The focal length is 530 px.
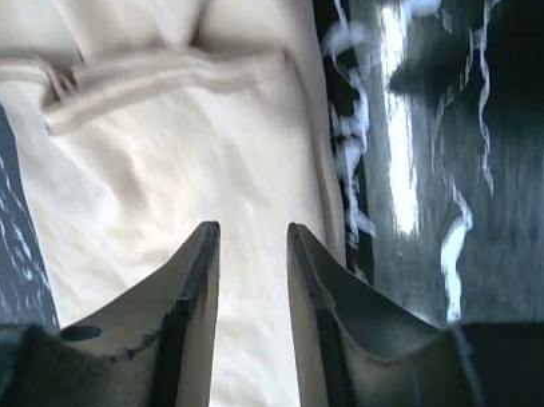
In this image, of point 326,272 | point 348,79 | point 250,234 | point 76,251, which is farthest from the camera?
point 76,251

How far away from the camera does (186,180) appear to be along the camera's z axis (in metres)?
0.23

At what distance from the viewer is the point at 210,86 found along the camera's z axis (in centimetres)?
19.5

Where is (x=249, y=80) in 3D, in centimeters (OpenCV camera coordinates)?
(-0.8, -4.4, 18.3)

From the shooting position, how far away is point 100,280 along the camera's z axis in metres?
0.33

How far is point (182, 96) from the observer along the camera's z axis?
0.21 metres

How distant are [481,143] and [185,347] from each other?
4.71 inches

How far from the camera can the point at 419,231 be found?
7.61 inches

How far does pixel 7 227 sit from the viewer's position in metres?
0.42

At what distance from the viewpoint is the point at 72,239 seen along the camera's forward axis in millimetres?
319

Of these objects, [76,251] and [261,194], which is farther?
[76,251]

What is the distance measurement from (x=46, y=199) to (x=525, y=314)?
0.26 metres

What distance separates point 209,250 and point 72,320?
0.947 ft

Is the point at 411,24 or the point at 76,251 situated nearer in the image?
the point at 411,24

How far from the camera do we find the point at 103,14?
21.6 cm

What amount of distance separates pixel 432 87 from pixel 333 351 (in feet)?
0.39

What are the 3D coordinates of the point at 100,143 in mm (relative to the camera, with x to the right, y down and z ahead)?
(-81, -28, 243)

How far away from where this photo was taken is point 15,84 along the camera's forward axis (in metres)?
0.27

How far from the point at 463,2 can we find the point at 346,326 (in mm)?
110

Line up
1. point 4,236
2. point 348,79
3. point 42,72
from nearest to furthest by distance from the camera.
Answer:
1. point 348,79
2. point 42,72
3. point 4,236

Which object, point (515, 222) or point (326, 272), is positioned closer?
point (326, 272)

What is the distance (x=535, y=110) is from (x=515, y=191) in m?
0.03

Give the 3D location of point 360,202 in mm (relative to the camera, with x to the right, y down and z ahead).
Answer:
(34, -1, 202)
